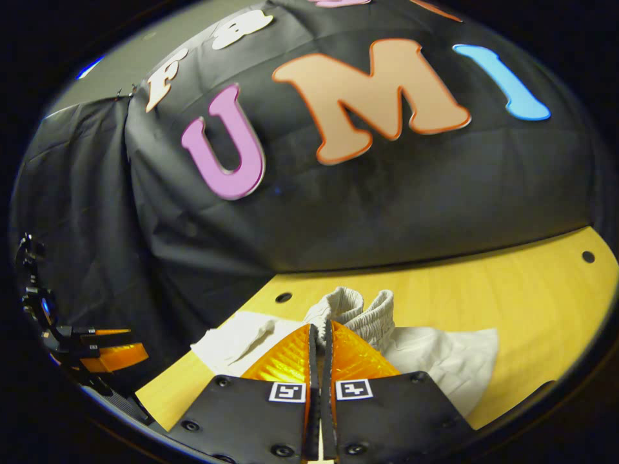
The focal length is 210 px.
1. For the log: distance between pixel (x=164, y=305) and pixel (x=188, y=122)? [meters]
0.822 m
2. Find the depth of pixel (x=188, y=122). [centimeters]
46.4 cm
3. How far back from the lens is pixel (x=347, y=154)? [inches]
16.3 in
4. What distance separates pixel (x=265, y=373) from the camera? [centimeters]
7.1 cm
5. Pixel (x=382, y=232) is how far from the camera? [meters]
0.484 m
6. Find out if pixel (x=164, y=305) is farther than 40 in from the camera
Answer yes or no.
No
